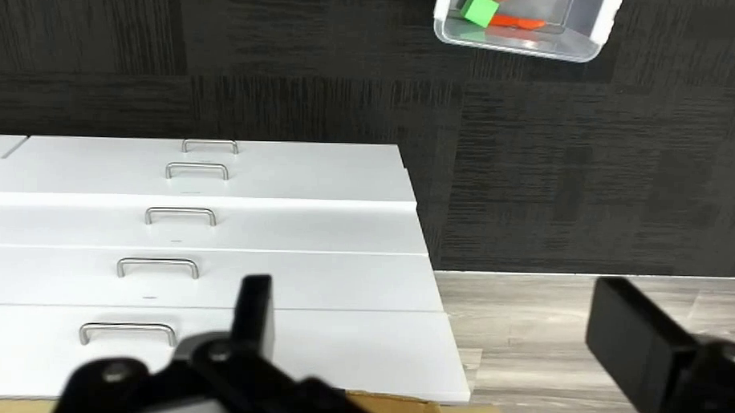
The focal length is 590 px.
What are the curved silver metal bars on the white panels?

drawer handles

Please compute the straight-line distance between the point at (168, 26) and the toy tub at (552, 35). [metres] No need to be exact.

0.8 m

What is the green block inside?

a clear plastic tub

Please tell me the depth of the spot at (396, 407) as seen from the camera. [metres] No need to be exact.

0.5 m

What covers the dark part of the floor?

dark patterned carpet

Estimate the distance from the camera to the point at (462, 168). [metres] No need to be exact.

1.4 m

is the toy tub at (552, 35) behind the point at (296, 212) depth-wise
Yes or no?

Yes

